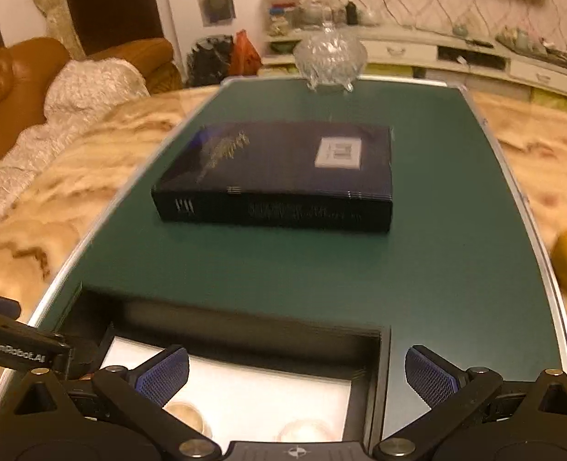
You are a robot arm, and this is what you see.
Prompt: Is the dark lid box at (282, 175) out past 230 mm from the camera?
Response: yes

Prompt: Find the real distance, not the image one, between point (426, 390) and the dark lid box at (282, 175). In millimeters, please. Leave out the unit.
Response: 293

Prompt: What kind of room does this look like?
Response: A living room

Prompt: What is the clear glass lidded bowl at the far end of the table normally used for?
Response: Holding sweets or sugar

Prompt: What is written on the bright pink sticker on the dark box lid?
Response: The sticker is white, not pink

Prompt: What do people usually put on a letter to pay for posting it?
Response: A postage stamp

